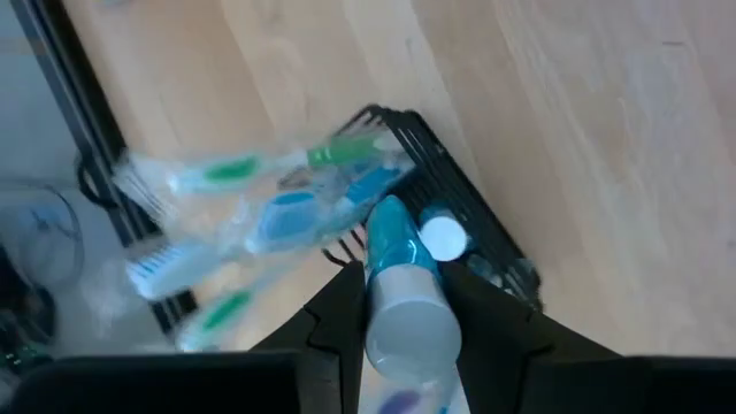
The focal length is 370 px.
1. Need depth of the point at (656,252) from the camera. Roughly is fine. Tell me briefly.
Around 0.24 meters.
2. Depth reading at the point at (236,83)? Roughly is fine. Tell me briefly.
0.31 meters or so.
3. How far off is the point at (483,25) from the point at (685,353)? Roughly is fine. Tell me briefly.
About 0.26 meters.
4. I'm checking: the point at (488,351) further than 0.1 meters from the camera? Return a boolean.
false
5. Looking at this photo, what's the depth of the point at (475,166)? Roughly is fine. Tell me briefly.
0.27 meters, roughly.
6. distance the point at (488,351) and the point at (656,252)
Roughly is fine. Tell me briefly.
Estimated: 0.24 meters.
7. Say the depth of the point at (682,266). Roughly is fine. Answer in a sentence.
I'd say 0.24 meters.
